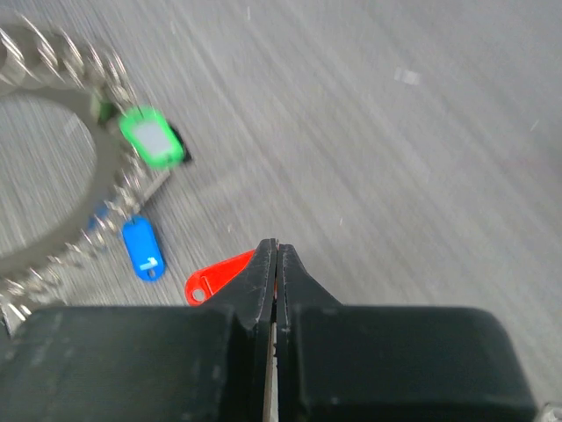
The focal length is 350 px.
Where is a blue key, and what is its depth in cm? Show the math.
Location: (139, 237)
Edge pixels: (129, 253), (157, 244)
Apparent size = √((157 - 129)² + (253 - 244)²) = 29 px
Real size ≈ 2.1 cm
Depth = focal length × real size / apparent size = 350 × 2.1 / 29 = 25.3 cm
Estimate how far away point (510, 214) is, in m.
0.26
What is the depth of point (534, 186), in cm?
26.7
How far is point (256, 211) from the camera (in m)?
0.27
